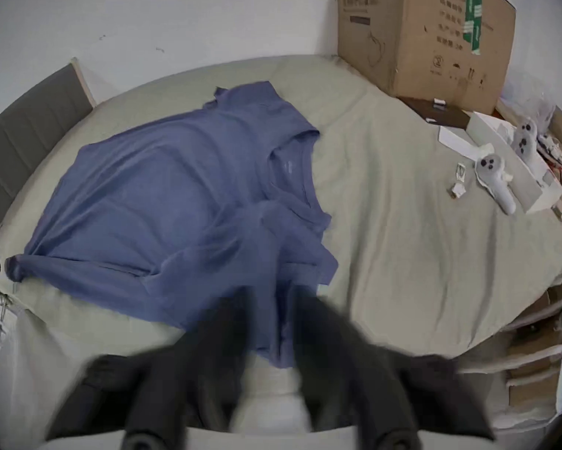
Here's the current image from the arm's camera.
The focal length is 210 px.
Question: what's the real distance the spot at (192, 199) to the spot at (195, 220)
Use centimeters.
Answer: Straight line: 3.7 cm.

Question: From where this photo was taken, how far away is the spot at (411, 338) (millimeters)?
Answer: Close to 166 mm.

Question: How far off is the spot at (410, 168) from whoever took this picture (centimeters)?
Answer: About 29.7 cm from the camera.

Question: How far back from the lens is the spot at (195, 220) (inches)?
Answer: Estimated at 9.8 in.

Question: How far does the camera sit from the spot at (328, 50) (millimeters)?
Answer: The spot at (328, 50) sits about 802 mm away.

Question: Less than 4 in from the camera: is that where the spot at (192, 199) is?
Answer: no

